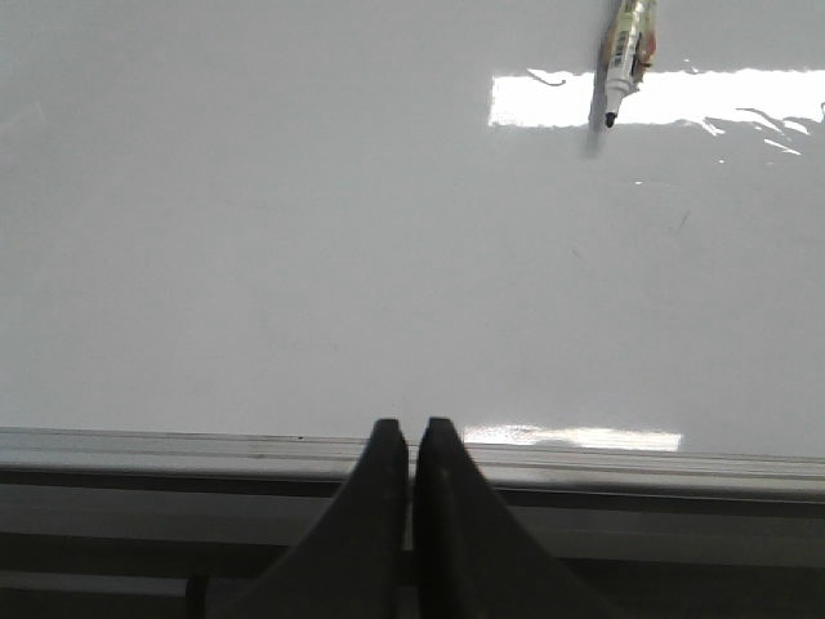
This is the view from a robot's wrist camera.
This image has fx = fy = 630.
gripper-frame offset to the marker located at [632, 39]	12.7 centimeters right, 7.4 centimeters up, 28.4 centimeters forward
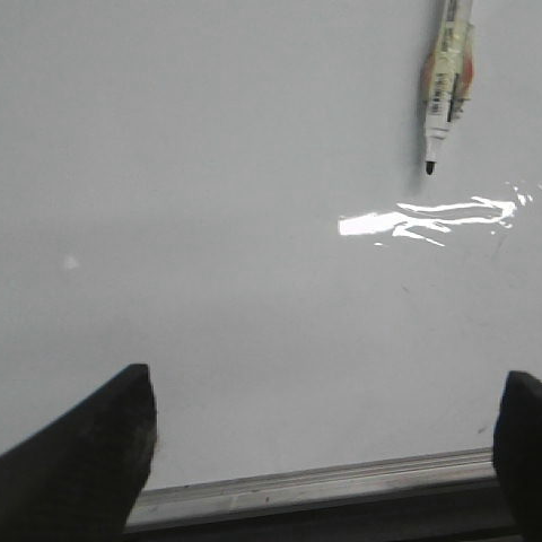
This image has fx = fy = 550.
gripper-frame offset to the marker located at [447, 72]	7.1 centimeters right, 5.4 centimeters up, 23.2 centimeters forward
